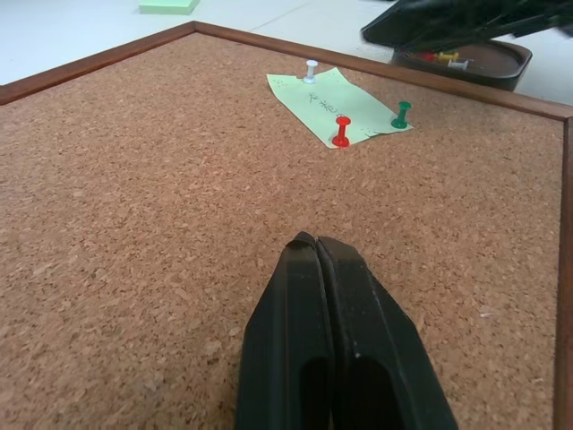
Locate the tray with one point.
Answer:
(483, 61)

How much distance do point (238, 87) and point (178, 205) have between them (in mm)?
106

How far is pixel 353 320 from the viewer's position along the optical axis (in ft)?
0.211

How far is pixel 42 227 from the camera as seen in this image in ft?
0.397

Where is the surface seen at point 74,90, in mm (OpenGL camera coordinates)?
(-122, 72, -200)

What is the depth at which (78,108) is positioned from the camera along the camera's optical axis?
7.24 inches

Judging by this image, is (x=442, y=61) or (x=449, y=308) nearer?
(x=449, y=308)

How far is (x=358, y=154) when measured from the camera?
16.0 centimetres

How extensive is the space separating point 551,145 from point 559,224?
0.062 m

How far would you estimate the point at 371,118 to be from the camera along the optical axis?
0.184 metres

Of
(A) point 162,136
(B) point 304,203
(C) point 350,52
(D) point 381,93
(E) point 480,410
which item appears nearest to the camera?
(E) point 480,410

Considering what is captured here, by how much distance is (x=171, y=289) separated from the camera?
0.343ft

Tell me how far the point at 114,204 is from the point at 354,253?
0.093 meters

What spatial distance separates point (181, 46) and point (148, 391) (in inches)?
9.69

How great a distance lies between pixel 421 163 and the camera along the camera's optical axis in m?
0.157

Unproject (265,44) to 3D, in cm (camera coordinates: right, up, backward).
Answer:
(-1.7, 12.7, -25.9)

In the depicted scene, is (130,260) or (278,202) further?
(278,202)

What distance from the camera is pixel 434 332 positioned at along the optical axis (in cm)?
9.7
